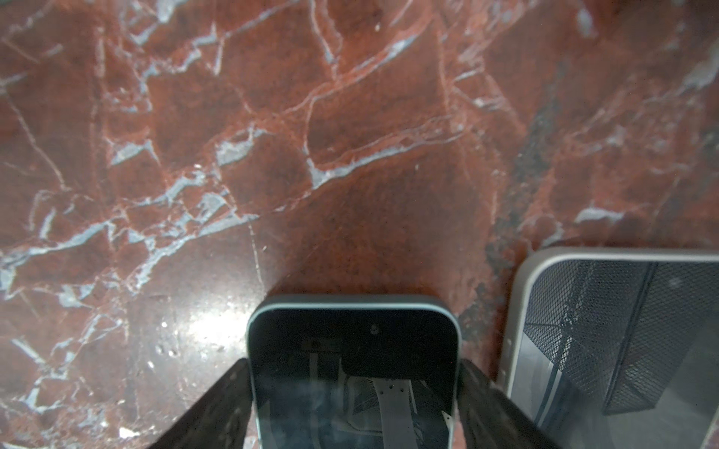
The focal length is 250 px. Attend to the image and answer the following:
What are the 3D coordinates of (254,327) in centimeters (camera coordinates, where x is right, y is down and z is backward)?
(-3.2, 3.1, -8.4)

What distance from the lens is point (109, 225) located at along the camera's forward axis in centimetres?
8.8

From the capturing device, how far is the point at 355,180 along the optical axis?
8.3 cm

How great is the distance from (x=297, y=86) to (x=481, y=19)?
0.056 meters

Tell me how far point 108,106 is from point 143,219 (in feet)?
0.113

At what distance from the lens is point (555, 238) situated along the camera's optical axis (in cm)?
8.5

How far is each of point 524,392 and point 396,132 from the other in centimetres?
9.6

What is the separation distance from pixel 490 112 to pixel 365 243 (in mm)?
54

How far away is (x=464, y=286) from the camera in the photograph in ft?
0.294

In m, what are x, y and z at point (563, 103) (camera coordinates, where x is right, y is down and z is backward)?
(0.064, -0.035, -0.076)

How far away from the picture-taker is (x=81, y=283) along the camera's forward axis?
93 mm

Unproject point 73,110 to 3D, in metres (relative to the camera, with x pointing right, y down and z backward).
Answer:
(-0.088, -0.035, -0.080)

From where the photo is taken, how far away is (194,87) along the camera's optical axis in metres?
0.078

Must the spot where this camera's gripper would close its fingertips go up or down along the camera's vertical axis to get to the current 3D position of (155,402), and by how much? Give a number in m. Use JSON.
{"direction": "down", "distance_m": 0.017}

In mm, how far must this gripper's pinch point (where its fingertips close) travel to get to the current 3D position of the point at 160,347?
73

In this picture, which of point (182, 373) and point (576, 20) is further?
point (182, 373)

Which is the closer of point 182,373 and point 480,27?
point 480,27

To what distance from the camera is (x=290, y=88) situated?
77mm

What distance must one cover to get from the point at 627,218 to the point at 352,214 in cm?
9.0

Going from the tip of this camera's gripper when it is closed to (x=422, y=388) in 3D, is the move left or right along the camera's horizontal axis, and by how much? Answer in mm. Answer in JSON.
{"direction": "right", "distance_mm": 26}

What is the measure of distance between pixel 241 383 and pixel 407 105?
0.327ft

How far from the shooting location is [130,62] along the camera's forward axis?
0.077m

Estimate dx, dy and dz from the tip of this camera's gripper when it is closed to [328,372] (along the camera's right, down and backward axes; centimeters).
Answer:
(-0.6, -0.4, 0.8)

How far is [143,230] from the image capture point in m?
0.088
